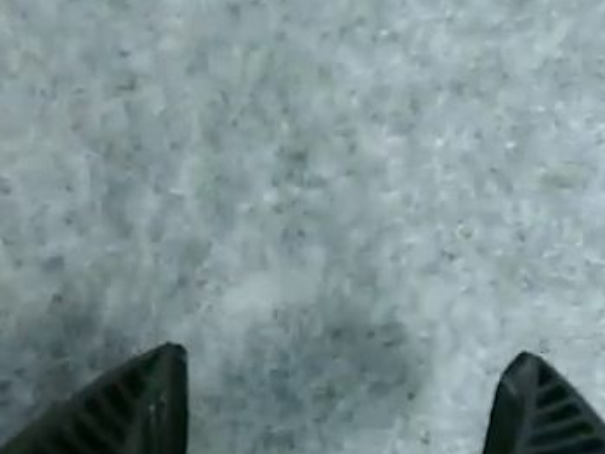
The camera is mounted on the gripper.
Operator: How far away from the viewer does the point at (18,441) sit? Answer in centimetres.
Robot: 10 centimetres
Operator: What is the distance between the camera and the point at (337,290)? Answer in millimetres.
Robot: 137 millimetres
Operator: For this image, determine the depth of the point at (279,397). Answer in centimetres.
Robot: 13 centimetres
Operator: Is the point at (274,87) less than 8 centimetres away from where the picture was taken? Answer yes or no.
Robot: no
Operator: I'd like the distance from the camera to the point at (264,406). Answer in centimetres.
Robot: 13 centimetres
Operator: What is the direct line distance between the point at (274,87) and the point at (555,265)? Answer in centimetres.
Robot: 6 centimetres
